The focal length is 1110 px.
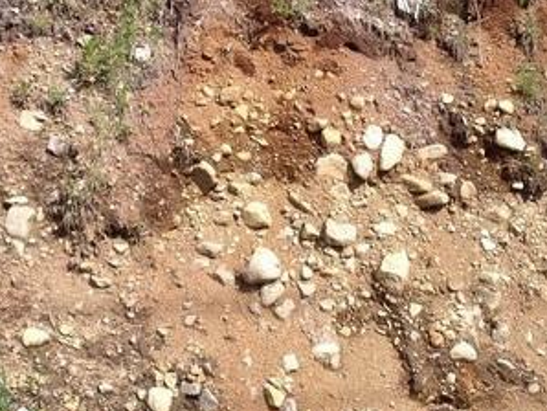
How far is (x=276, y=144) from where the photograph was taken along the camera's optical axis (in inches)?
191

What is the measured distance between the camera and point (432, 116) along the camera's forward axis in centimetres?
502

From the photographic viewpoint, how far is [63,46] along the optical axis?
4861 mm

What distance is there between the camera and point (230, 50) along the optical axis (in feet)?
16.3

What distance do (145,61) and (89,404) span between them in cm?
156

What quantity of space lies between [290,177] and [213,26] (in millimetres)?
777

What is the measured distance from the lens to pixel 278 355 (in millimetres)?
4419

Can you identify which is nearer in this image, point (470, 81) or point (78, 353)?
point (78, 353)

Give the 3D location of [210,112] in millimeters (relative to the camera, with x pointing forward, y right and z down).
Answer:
(4839, -278, -407)

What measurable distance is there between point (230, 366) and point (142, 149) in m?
1.01

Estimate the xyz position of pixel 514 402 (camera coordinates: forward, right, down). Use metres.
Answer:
(4.46, 0.95, 0.78)

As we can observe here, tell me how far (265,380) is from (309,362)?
0.66 feet

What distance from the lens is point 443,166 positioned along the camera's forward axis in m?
4.95

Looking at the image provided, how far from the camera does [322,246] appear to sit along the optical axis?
4697mm

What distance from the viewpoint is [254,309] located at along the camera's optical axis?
14.8 ft

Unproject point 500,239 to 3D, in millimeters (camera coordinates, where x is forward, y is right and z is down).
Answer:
(4855, 980, 145)

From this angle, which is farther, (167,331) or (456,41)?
(456,41)

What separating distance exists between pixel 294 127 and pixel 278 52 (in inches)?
14.8

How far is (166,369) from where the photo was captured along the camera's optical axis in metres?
4.27

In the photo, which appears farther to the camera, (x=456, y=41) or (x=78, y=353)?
(x=456, y=41)

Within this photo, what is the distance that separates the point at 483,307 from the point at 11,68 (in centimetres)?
226
